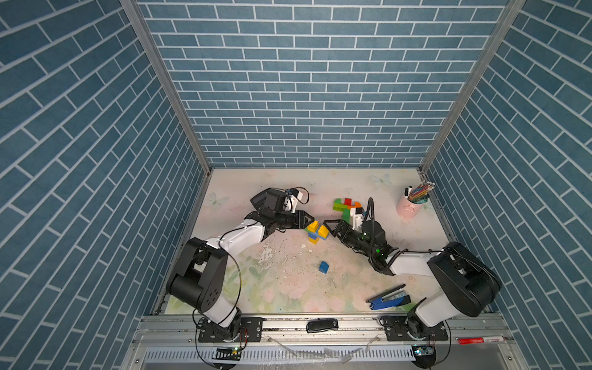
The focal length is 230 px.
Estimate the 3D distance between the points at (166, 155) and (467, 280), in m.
1.059
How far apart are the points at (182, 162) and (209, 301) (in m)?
0.770
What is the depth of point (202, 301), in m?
0.440
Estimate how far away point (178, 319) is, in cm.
78.3
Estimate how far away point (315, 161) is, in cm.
124.4
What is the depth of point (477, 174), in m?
0.886
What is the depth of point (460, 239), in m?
0.994
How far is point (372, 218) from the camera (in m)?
0.663
